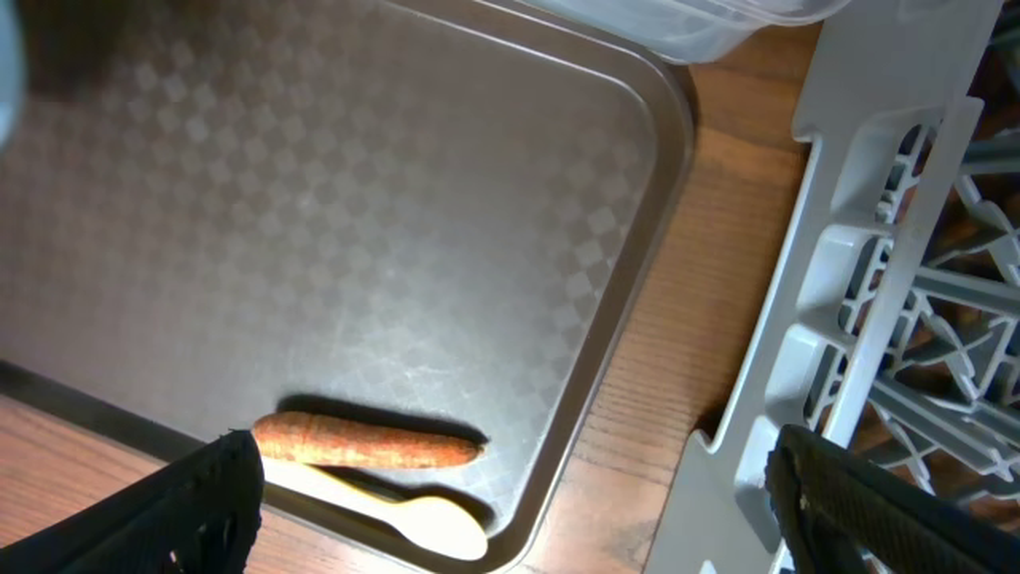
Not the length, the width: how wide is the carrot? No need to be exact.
2 cm
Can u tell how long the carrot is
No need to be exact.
12 cm
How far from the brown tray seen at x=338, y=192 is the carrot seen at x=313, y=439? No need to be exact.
13 cm
